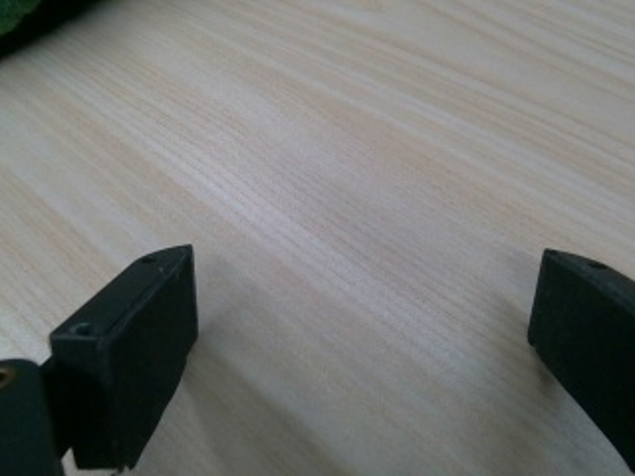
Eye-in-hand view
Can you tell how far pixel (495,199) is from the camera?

Close to 4.8 inches.

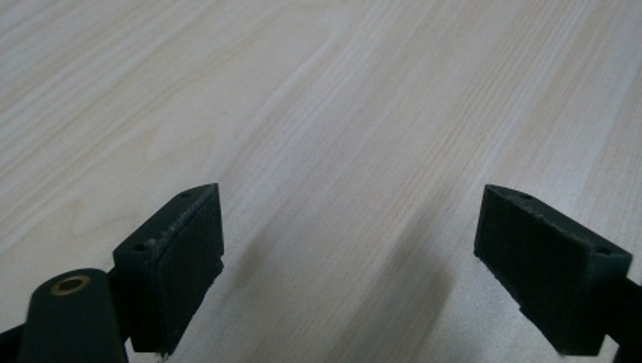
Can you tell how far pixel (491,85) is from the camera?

Close to 5.7 inches.

